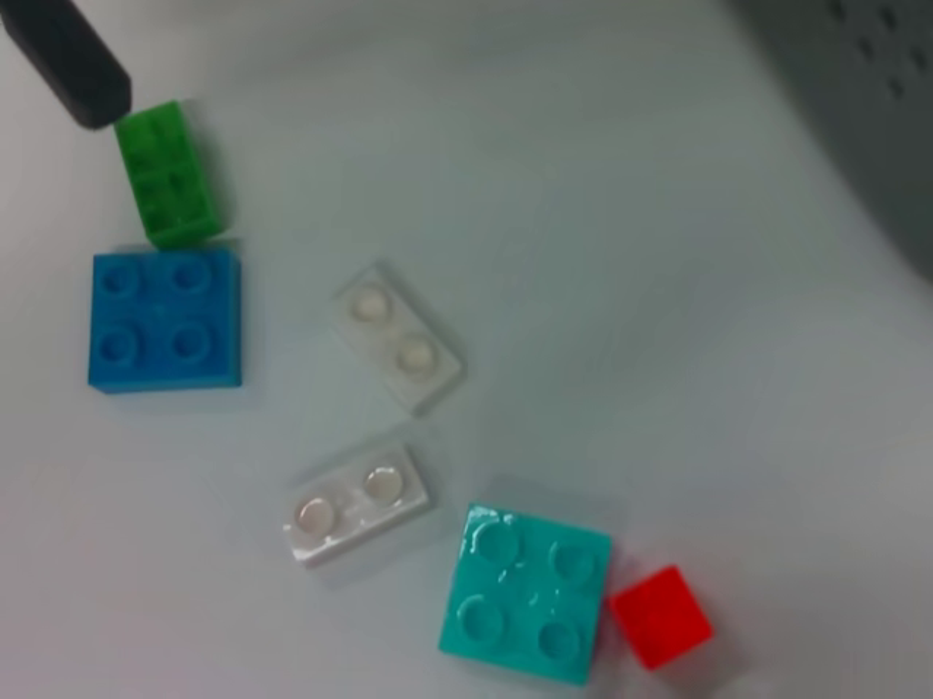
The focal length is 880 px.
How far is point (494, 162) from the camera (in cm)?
21.5
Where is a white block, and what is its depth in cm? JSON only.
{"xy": [371, 494], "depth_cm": 18.7}
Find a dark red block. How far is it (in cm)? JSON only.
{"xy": [659, 615], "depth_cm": 18.0}
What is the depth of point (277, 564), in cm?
19.1
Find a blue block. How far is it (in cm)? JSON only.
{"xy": [164, 306], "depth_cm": 19.6}
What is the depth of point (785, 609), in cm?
18.8
